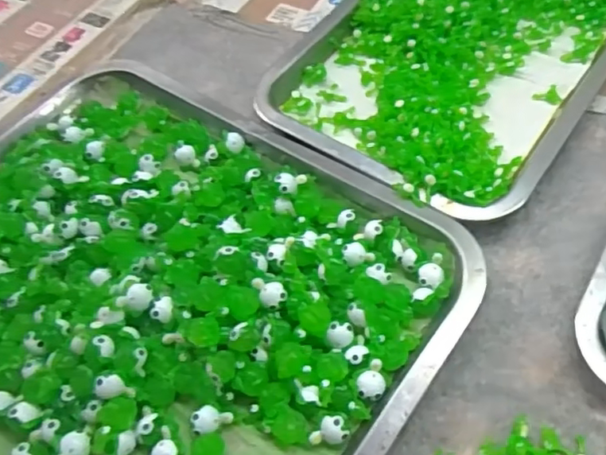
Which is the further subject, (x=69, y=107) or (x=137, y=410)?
(x=69, y=107)

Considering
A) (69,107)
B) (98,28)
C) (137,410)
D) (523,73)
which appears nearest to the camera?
(137,410)

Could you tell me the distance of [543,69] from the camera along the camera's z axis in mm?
414

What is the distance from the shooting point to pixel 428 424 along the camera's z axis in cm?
30.8

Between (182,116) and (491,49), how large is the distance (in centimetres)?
23.2

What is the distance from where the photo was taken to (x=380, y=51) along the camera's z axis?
0.449 meters

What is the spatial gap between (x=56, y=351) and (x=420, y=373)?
193mm

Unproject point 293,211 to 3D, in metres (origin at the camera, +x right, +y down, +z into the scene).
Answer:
(-0.003, -0.011, 0.382)

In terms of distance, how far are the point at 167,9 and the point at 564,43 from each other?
1.095 feet

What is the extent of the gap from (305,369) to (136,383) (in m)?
0.089

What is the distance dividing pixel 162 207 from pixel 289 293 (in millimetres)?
115

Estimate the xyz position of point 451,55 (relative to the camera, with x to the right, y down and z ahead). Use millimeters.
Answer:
(109, -127, 421)

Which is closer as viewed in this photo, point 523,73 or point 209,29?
point 523,73

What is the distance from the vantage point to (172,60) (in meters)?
0.489

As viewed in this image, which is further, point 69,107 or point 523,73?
point 69,107

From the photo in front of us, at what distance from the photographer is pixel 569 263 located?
32.8 centimetres

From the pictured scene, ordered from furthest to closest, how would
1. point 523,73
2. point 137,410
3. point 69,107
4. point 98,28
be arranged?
point 98,28 → point 69,107 → point 523,73 → point 137,410

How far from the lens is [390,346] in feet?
1.046

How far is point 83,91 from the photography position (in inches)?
18.94

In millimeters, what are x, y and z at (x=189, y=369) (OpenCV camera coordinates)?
(-56, 74, 340)

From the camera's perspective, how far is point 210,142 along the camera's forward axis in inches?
16.85

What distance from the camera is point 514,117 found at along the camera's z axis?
0.398 metres

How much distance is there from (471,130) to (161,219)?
0.681 feet
